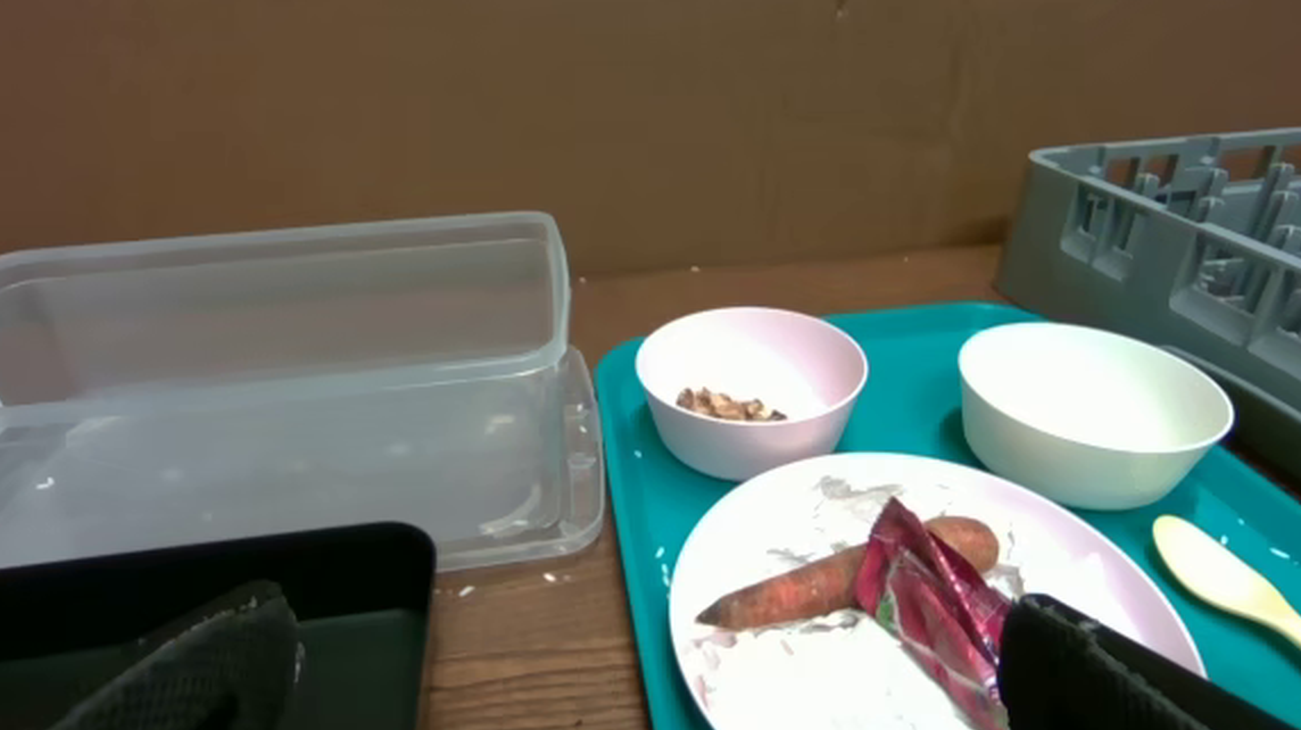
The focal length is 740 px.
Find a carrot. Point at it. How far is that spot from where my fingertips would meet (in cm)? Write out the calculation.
Where the fingertips would meet: pixel (642, 623), depth ~ 9.5 cm
Carrot: pixel (813, 590), depth ~ 28.9 cm
Forward = object depth - fingertip depth = 28.9 - 9.5 = 19.4 cm
Right of the fingertips ~ 6.5 cm
Down from the fingertips ~ 5.6 cm
Total distance = sqrt(forward**2 + right**2 + down**2) = sqrt(19.4**2 + 6.5**2 + 5.6**2) = 21.2 cm
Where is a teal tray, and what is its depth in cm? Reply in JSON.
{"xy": [1227, 499], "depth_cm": 34.9}
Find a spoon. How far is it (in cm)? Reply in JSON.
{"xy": [1217, 576], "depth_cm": 29.6}
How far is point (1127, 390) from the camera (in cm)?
39.0
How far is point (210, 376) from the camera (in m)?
0.447
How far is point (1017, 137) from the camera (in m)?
0.606
